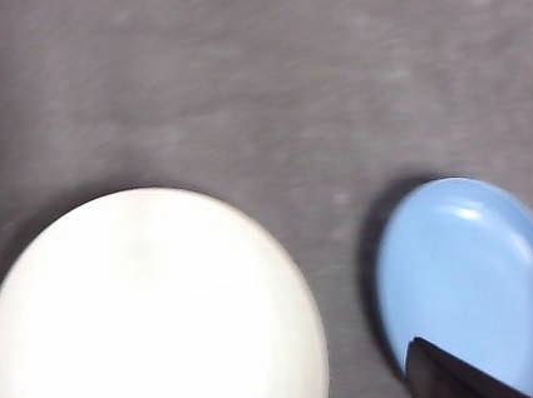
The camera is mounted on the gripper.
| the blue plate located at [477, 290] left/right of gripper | Right. |
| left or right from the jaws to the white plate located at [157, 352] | Left. |
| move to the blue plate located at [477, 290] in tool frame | 219mm right, then 140mm down, then 300mm forward. |
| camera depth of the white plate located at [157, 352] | 349mm. |
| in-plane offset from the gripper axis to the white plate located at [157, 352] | 26mm left, then 127mm down. |
